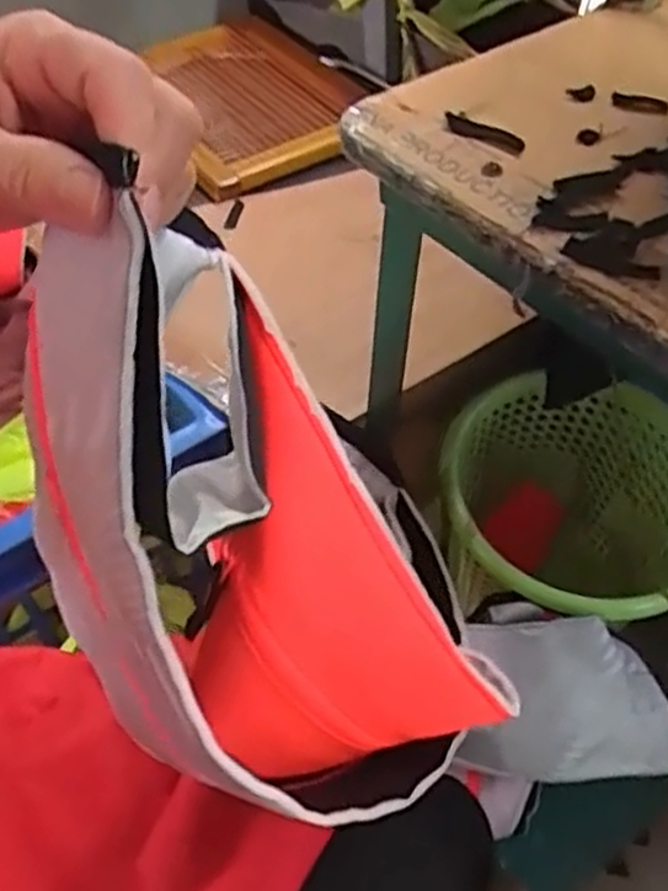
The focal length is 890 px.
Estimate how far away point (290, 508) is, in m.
0.292
